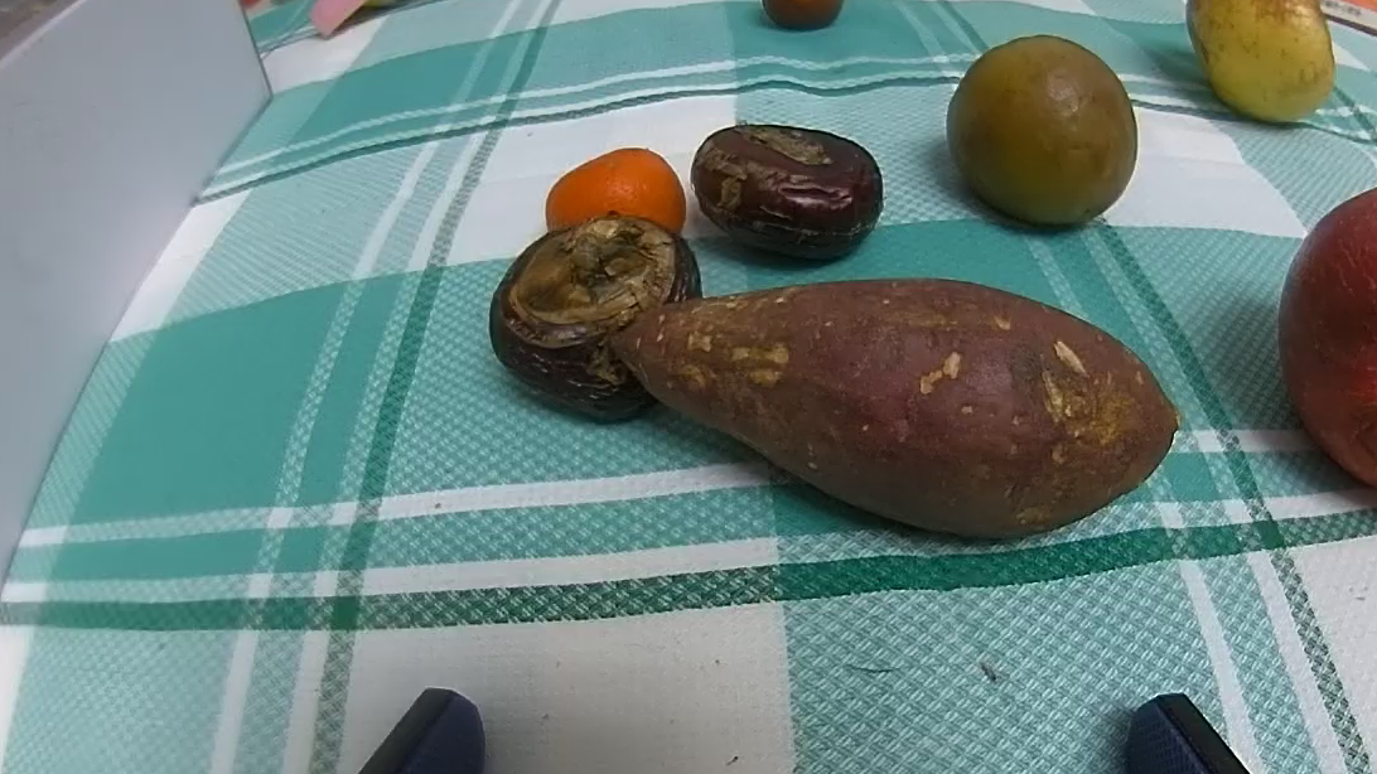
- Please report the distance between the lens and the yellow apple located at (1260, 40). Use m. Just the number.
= 0.202
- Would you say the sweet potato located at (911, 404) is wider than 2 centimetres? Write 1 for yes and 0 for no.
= 1
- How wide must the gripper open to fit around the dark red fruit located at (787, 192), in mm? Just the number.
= 44
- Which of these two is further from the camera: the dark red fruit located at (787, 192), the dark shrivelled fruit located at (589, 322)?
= dark red fruit
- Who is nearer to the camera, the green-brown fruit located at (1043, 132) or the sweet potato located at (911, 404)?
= sweet potato
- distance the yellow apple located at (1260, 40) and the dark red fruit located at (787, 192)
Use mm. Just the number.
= 189
